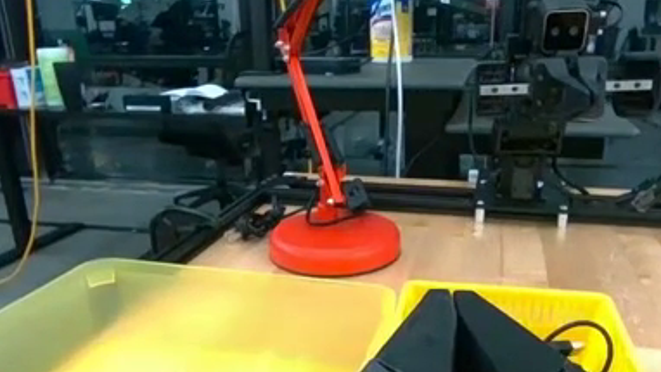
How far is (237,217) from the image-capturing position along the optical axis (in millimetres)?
736

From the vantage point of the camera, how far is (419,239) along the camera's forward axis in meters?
0.670

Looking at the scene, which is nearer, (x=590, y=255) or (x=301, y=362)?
(x=301, y=362)

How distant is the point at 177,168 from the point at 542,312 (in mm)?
3596

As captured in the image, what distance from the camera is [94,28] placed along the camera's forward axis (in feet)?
12.164

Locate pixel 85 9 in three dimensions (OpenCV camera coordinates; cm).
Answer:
(-150.7, -109.0, 369.5)

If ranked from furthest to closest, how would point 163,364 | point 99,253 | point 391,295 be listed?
point 99,253
point 163,364
point 391,295

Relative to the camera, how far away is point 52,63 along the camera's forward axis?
2.308 metres

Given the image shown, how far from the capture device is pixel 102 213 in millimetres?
3551

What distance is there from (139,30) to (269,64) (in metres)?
2.715

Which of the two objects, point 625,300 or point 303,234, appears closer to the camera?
point 625,300

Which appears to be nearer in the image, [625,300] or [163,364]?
[163,364]

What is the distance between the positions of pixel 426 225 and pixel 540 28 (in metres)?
0.277

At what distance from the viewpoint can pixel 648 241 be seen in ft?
2.101

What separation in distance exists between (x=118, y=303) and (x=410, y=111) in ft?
2.405

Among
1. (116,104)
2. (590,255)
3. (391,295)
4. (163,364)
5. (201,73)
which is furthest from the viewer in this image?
(201,73)

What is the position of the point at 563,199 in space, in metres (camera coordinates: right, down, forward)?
(0.310, 0.018, 0.719)

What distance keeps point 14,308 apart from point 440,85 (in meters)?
0.837

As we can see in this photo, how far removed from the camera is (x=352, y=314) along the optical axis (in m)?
0.410

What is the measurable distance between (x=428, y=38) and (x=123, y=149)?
2.938 metres

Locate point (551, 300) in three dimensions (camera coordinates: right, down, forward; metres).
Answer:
(0.165, 0.086, 0.402)

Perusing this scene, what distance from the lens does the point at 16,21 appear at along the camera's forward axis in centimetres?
370.3

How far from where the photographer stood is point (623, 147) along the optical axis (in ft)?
3.234
